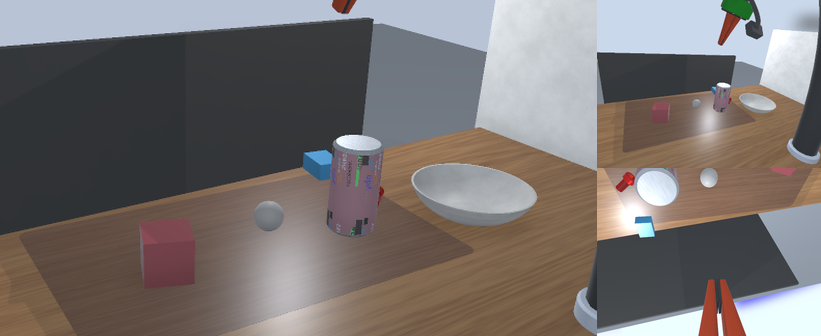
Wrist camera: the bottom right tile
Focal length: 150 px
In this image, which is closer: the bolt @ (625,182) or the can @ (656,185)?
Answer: The can
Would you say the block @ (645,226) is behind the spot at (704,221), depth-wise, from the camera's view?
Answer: No
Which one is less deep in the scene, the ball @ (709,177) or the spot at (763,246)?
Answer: The ball @ (709,177)
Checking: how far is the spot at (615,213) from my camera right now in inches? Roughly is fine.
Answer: Around 15 in
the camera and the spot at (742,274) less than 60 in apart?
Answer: Yes
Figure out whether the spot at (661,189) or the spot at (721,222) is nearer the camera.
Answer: The spot at (661,189)
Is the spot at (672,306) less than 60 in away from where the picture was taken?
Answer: Yes
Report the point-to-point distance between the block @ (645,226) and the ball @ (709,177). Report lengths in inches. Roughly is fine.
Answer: Around 8 in
